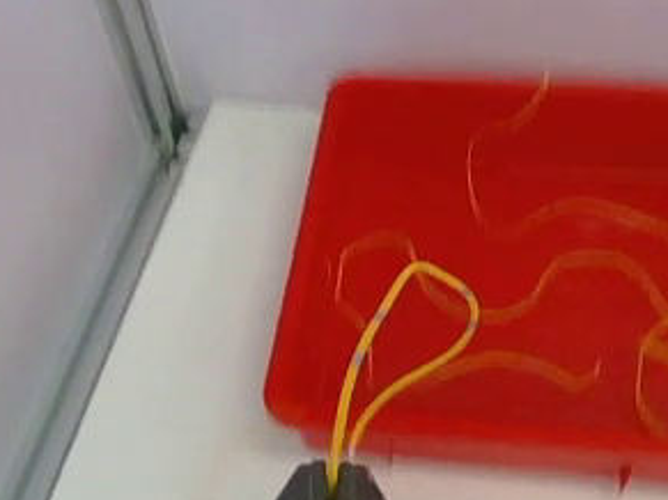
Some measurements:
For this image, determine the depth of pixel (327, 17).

approx. 70.9 cm

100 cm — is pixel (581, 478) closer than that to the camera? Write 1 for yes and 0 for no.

1

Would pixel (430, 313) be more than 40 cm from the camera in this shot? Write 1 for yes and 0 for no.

1

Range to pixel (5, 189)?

approx. 61.9 cm

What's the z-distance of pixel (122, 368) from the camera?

approx. 64.1 cm

